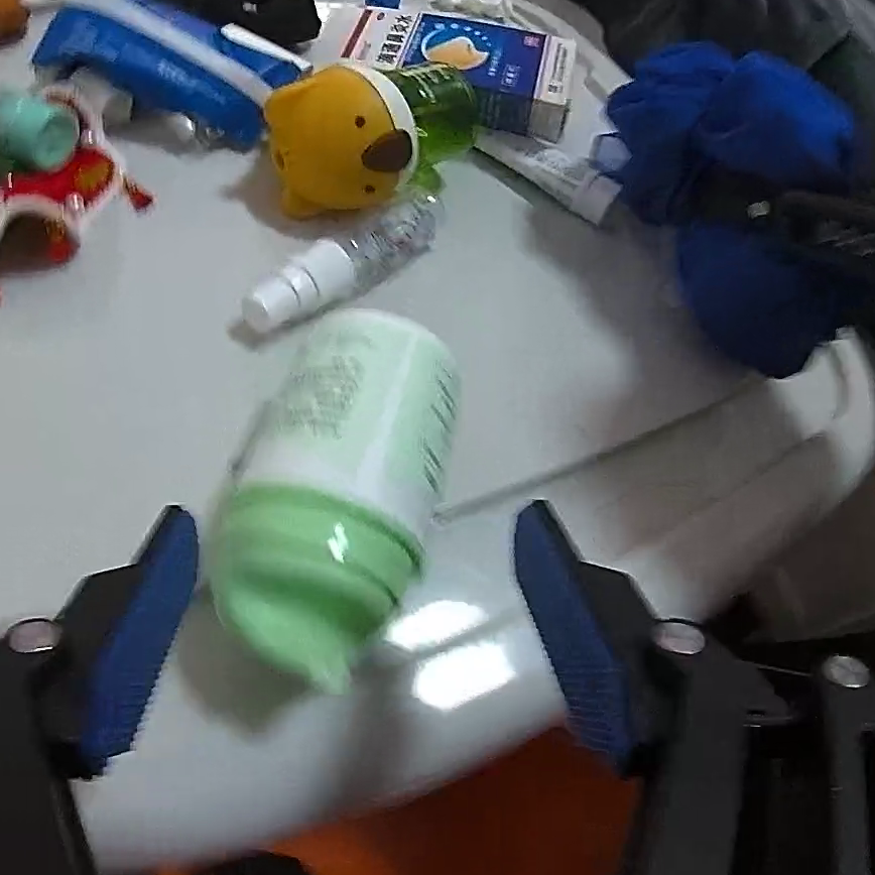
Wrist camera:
depth reading for the white tube seen at x=553, y=172	28 centimetres
the green bottle seen at x=318, y=536 measured width	4 centimetres
the green bottle seen at x=318, y=536 distance from the white tube seen at x=553, y=172	23 centimetres
